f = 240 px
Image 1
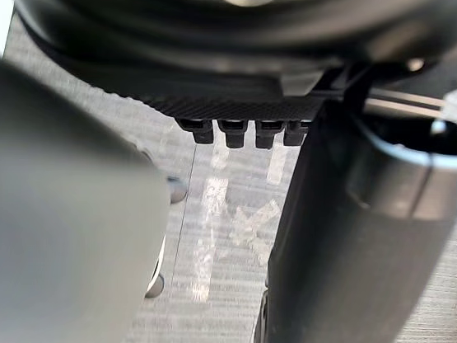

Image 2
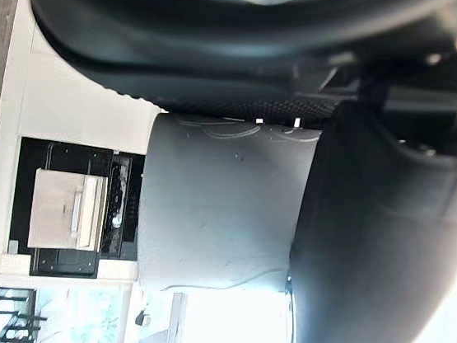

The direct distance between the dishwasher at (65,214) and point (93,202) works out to 0.10 metres.
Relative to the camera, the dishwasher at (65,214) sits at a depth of 0.98 metres.
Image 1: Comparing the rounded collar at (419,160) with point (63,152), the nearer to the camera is the rounded collar at (419,160).
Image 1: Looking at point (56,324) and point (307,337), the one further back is point (56,324).
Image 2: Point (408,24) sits 0.04 metres from the camera.
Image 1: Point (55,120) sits 0.13 metres from the camera.
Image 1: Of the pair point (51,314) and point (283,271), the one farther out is point (51,314).
